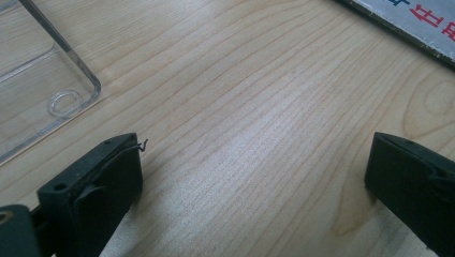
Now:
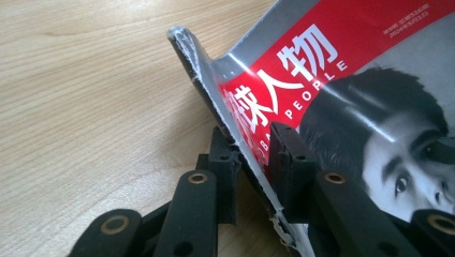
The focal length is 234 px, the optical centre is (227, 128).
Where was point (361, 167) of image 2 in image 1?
out of view
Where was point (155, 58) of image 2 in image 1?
out of view
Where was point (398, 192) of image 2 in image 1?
out of view
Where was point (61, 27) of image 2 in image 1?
out of view
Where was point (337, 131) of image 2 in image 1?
out of view
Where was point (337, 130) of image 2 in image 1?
out of view
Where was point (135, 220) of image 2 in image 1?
on the gripper
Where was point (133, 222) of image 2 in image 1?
on the gripper
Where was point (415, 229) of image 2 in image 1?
on the gripper
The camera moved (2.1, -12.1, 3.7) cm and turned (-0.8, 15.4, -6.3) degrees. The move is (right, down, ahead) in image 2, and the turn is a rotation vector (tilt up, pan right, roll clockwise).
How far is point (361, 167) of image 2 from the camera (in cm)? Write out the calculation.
Same point in image 1: out of view, so can't triangulate
Estimated depth ≈ 13.8 cm
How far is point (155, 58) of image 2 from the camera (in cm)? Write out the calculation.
Same point in image 1: out of view, so can't triangulate
Estimated depth ≈ 14.4 cm
